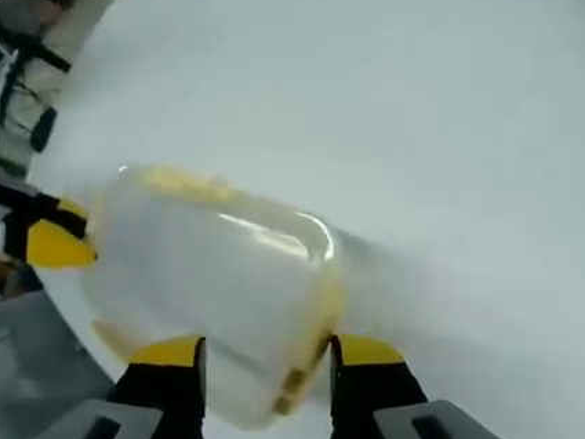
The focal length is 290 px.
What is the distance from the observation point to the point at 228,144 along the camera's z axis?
23.6 centimetres

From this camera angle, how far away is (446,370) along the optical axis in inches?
5.82

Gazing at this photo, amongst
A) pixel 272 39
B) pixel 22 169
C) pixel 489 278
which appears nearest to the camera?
pixel 489 278

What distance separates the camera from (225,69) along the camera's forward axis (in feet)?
0.837

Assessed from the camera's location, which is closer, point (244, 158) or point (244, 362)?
point (244, 362)

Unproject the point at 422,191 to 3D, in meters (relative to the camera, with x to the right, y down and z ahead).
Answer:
(0.084, -0.017, 0.174)

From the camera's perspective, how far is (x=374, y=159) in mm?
189

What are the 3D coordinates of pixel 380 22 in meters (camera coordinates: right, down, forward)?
(0.080, -0.167, 0.202)

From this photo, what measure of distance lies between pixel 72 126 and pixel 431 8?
541 millimetres

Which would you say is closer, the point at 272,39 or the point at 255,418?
the point at 255,418

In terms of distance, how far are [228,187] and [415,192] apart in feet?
0.460

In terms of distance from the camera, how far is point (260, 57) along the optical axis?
24.2 cm

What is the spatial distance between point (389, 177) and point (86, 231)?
0.246m

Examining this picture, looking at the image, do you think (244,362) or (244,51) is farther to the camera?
(244,51)

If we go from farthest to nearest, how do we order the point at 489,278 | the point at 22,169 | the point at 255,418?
the point at 22,169
the point at 255,418
the point at 489,278

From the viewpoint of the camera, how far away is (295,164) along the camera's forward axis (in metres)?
0.210

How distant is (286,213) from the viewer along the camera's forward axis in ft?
0.664

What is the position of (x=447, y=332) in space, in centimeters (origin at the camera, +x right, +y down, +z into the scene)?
(9.7, 7.0, 15.3)

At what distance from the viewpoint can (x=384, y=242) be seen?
7.00 inches

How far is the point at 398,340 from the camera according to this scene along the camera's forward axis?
0.537ft

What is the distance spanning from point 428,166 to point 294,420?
0.650 feet

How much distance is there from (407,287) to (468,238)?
0.161 feet

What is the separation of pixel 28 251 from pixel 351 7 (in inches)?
12.71
